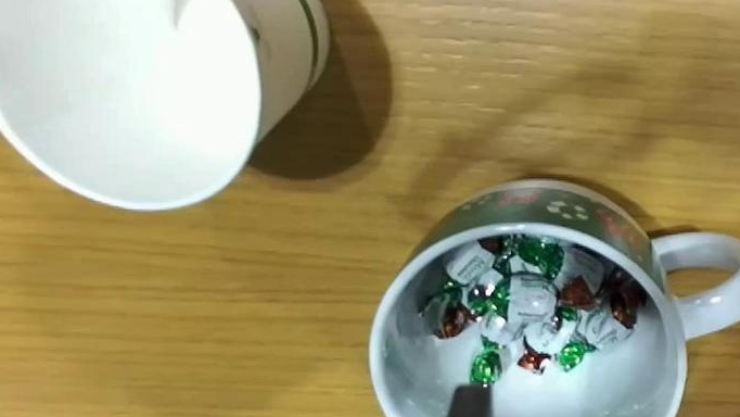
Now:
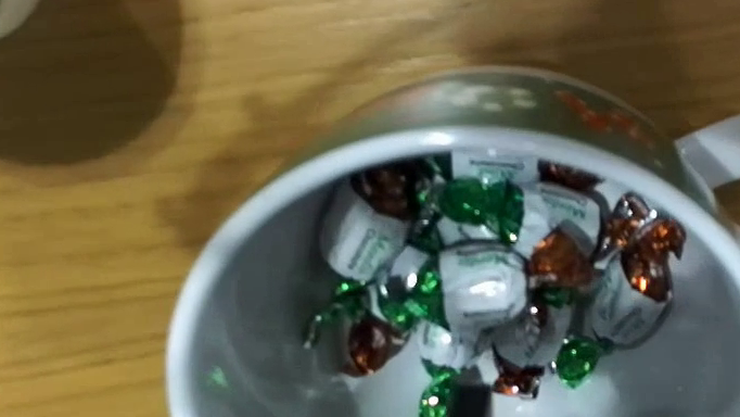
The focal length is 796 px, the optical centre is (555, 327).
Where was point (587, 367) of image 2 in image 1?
[577, 360]
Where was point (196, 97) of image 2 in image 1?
[383, 157]
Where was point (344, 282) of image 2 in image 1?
[450, 281]
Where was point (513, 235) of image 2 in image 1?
[554, 274]
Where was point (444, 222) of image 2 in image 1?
[515, 258]
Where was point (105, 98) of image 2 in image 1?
[329, 147]
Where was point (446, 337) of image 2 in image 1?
[500, 324]
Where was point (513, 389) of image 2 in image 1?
[530, 365]
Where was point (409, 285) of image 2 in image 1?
[489, 291]
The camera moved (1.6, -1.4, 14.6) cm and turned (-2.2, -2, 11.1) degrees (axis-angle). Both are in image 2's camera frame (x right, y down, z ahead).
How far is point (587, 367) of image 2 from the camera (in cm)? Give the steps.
Same point in image 1: (577, 360)
Lens distortion: small
With the camera's turn undone = (577, 360) rotated by (2.2, 2, -11.1) degrees = (608, 322)
Parallax in y = 322 - 367 = -45 px
Pixels from centre = 322 - 327 = -5 px
Depth = (focal length · move down - pixels from centre · move ahead) / parallax = (796 · (-1.4) - (-5) · 14.6) / (-45) = (-1114.4 - (-73)) / (-45) = -1041.4 / (-45) = 23.1 cm
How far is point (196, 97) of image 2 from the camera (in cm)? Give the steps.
Same point in image 1: (383, 157)
Lens distortion: small
With the camera's turn undone = (383, 157) rotated by (2.2, 2, -11.1) degrees = (378, 160)
Parallax in x = 378 - 196 = 182 px
Pixels from centre = 378 - 555 = -177 px
Depth = (focal length · move right - pixels from centre · move ahead) / parallax = (796 · 1.6 - (-177) · 14.6) / 182 = (1273.6 - (-2584.2)) / 182 = 3857.8 / 182 = 21.2 cm
